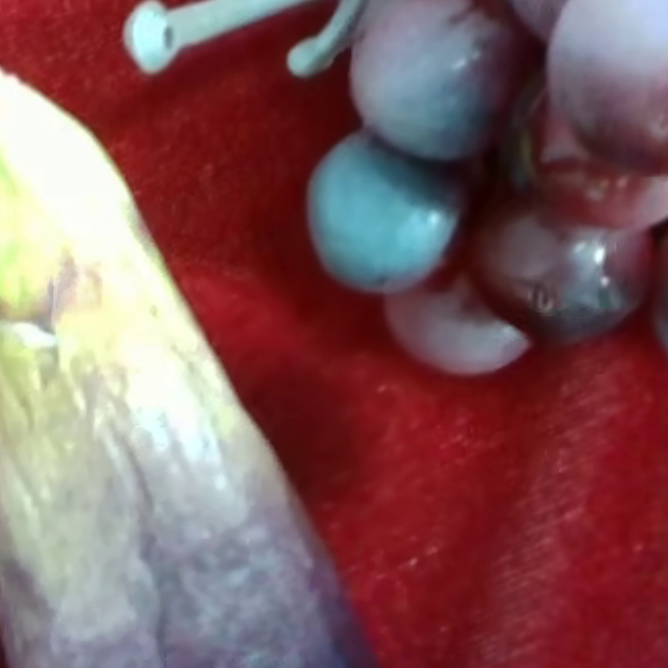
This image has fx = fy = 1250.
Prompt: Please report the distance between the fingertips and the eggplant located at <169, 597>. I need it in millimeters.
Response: 8 millimeters.

